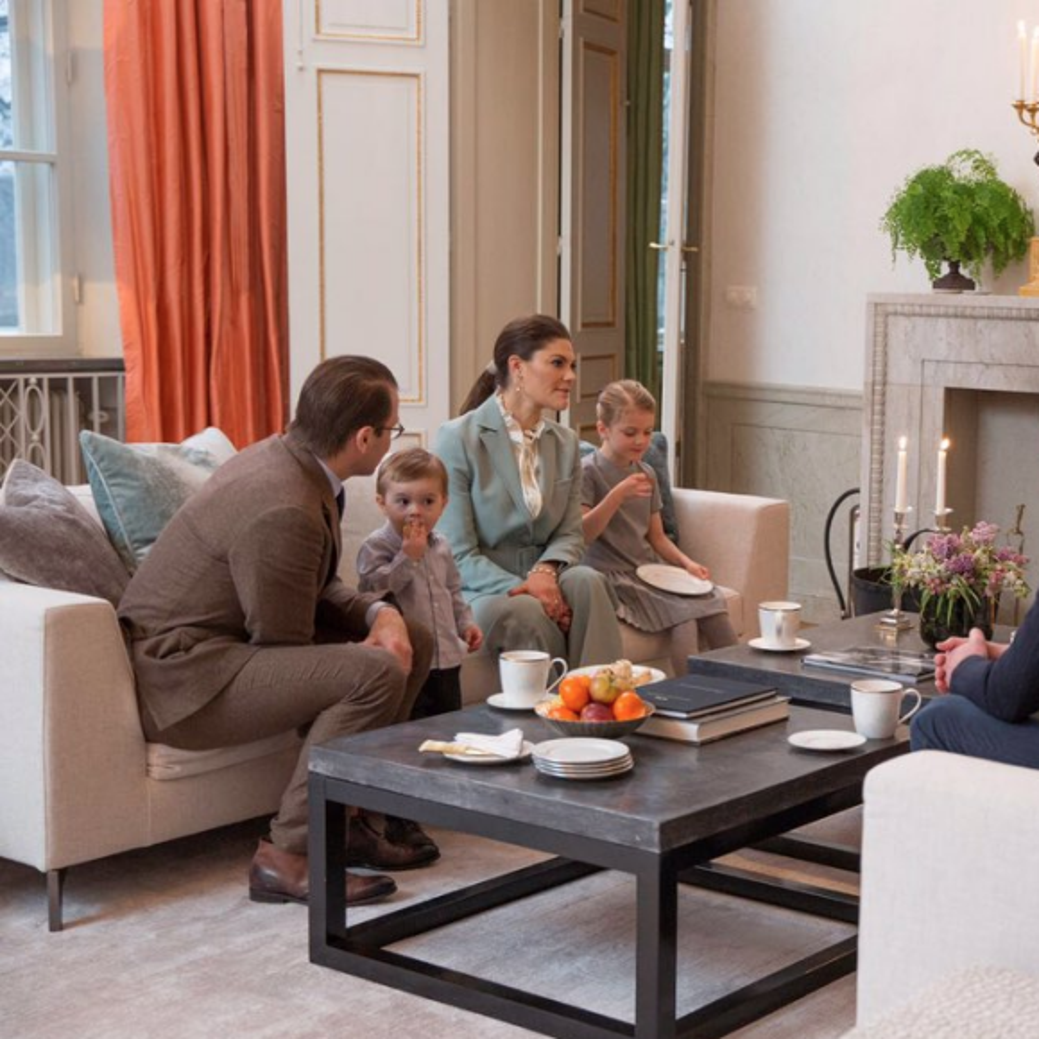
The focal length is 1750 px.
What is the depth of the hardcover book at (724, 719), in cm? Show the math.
Edges: (637, 732), (789, 713)
Actual size ≈ 25.7 cm
Size in the image = sqrt((789 - 637)^2 + (732 - 713)^2) = 153 px
Depth = focal length * actual size / size in the image = 1750 * 25.7 / 153 = 294.0 cm
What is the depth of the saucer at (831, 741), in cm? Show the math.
Edges: (787, 741), (866, 741)
Actual size ≈ 13.0 cm
Size in the image = 866 - 787 = 79 px
Depth = focal length * actual size / size in the image = 1750 * 13.0 / 79 = 288.0 cm
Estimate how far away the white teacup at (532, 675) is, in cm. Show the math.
Edges: (498, 671), (567, 671)
Actual size ≈ 12.2 cm
Size in the image = 567 - 498 = 69 px
Depth = focal length * actual size / size in the image = 1750 * 12.2 / 69 = 309.4 cm
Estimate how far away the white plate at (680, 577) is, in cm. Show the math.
Edges: (636, 570), (712, 591)
Actual size ≈ 19.6 cm
Size in the image = sqrt((712 - 636)^2 + (591 - 570)^2) = 79 px
Depth = focal length * actual size / size in the image = 1750 * 19.6 / 79 = 434.2 cm
